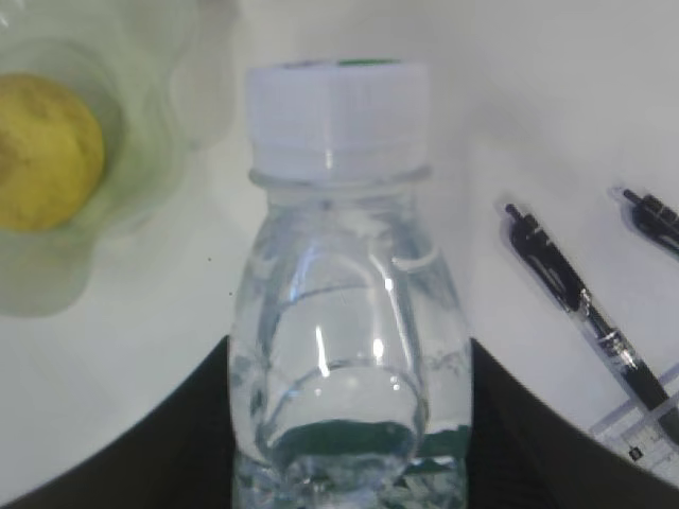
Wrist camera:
In the comparison between the surface at x=226, y=380 and the plate located at x=160, y=159, the closer to the camera is the surface at x=226, y=380.
The surface at x=106, y=388 is at a depth of 11.0 inches.
The distance from the surface at x=226, y=380 to the plate located at x=160, y=159 is 8.4 inches.
From the viewpoint of this photo, the surface at x=223, y=212 is 10.9 inches away.
The surface at x=58, y=211 is at a depth of 10.0 inches.
The surface at x=433, y=210 has a depth from the camera of 10.4 inches.
